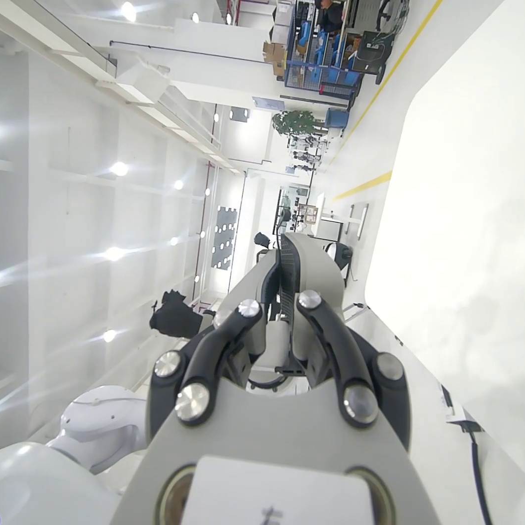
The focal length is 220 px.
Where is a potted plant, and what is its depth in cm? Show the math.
Pixel: (299, 122)
Endpoints: (272, 123), (317, 121)
Size in the image = √((317 - 272)² + (123 - 121)²) = 45 px
True size ≈ 103.1 cm
Distance from the camera = focal length × true size / size in the image = 220 × 103.1 / 45 = 504.0 cm
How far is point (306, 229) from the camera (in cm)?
323.1
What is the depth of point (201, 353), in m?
0.071
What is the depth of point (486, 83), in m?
0.346
